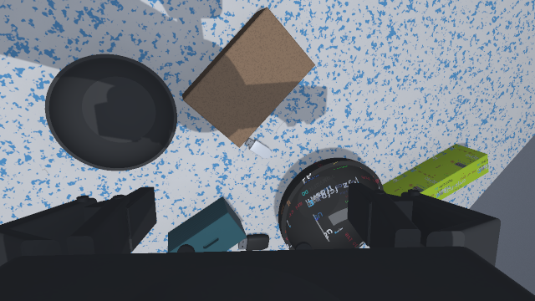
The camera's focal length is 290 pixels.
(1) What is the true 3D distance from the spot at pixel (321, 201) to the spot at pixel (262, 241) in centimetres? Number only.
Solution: 8.5
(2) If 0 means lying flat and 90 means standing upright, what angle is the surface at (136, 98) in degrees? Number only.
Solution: 0
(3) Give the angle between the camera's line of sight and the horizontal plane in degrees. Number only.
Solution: 65
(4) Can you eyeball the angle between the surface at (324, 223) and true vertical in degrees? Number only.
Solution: 62
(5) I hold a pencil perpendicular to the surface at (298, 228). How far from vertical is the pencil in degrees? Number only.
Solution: 36
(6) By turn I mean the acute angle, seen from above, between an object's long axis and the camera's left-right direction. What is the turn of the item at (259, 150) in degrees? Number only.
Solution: 37
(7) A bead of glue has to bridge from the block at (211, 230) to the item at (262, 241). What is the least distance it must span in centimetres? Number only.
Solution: 1.8
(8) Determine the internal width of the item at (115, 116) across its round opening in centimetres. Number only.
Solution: 9.0
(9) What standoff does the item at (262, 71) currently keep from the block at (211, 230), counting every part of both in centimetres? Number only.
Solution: 6.6
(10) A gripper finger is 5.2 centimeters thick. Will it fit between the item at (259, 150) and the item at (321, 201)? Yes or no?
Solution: no
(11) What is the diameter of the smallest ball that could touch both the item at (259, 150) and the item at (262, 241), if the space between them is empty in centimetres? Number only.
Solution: 9.4
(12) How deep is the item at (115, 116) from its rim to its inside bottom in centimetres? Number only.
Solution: 2.3
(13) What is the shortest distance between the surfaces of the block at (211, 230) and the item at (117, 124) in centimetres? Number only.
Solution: 8.1
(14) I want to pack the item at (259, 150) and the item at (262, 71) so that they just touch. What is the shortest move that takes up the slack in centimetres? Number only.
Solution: 1.2
